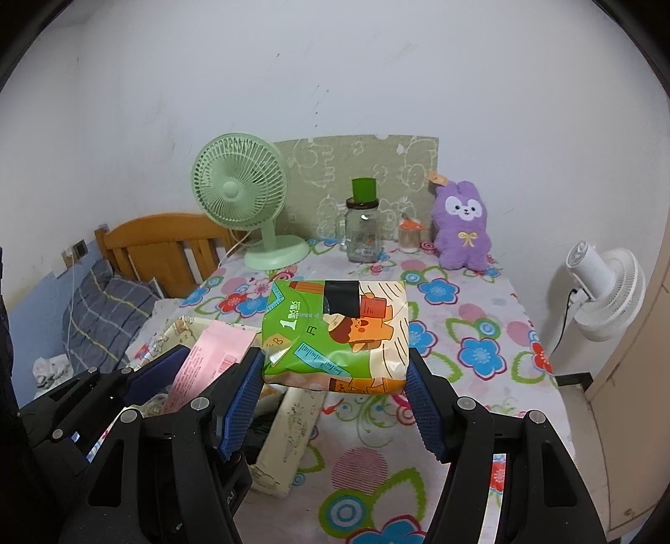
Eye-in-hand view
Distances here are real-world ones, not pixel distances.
Query: Judging from the image, how far is the spot at (284, 430) from the spot at (189, 368)?
Result: 92 mm
Query: Tell me how far into the scene the spot at (287, 290) sits, measured from the camera.
Result: 131 mm
Query: Using depth, how far is the spot at (287, 290) from the spot at (225, 303)?
Result: 413 mm
Query: Is the spot at (284, 430) farther from the camera than the spot at (310, 226), or is it the other way around?
Result: the spot at (310, 226)
Query: Is distance camera to the spot at (259, 440) smaller than 350 mm?
Result: yes
